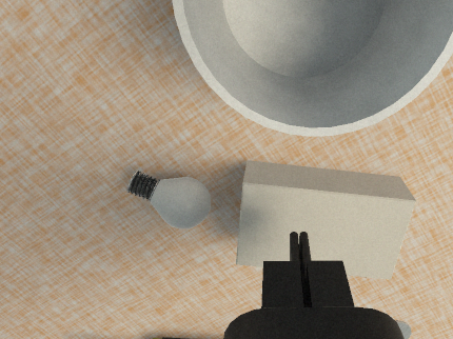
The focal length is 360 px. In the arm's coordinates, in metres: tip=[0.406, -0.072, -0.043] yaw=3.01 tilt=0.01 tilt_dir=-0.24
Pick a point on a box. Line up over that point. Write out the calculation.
Box: at (329, 214)
Spot straight below the gripper: (295, 212)
Offset right in the picture: about 0.018 m
Offset up in the picture: about -0.002 m
Picture right, in the arm's axes = (cos(yaw), sin(yaw)) = (cos(3.01), sin(3.01)) = (-0.991, 0.131)
Picture up, in the arm's axes = (-sin(yaw), cos(yaw)) = (-0.131, -0.991)
Move = offset right * picture right + offset up * picture up = 0.018 * (-0.991, 0.131) + (-0.002) * (-0.131, -0.991) = (-0.018, 0.004) m
Target = tip + move = (0.406, -0.072) + (-0.018, 0.004) = (0.388, -0.068) m
Distance to move = sqrt((-0.018)^2 + 0.004^2) = 0.018 m
Already lined up (within 0.02 m)? 0.018 < 0.02, so yes
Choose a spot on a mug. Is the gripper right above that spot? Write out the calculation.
Mug: at (330, 4)
Spot straight below the gripper: (295, 212)
Offset right in the picture: about 0.017 m
Offset up in the picture: about 0.101 m
Picture right, in the arm's axes = (cos(yaw), sin(yaw)) = (cos(3.01), sin(3.01)) = (-0.991, 0.131)
Picture up, in the arm's axes = (-sin(yaw), cos(yaw)) = (-0.131, -0.991)
Move = offset right * picture right + offset up * picture up = 0.017 * (-0.991, 0.131) + 0.101 * (-0.131, -0.991) = (-0.030, -0.098) m
Target = tip + move = (0.406, -0.072) + (-0.030, -0.098) = (0.376, -0.170) m
Distance to move = sqrt((-0.030)^2 + (-0.098)^2) = 0.102 m
Lined up (within 0.02 m)? 0.102 >= 0.02, so no
